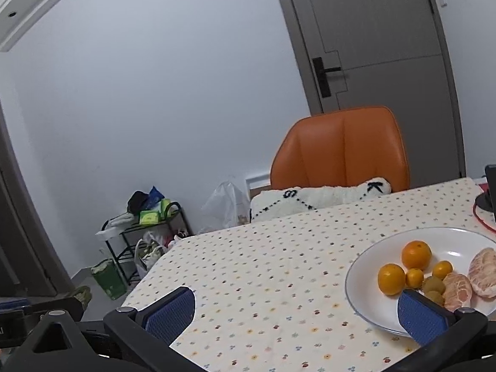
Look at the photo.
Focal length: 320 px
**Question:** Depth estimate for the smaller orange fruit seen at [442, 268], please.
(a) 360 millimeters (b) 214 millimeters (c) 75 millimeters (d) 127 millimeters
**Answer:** (a)

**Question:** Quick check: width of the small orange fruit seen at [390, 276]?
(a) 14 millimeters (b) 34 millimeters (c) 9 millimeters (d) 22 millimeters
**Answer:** (b)

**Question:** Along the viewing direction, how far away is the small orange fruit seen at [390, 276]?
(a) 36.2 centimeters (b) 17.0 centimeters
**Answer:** (a)

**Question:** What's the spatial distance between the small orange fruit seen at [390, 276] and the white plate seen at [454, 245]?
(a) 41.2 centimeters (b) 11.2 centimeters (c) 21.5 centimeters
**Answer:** (b)

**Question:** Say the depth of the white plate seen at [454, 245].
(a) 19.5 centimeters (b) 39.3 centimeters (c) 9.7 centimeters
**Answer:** (b)

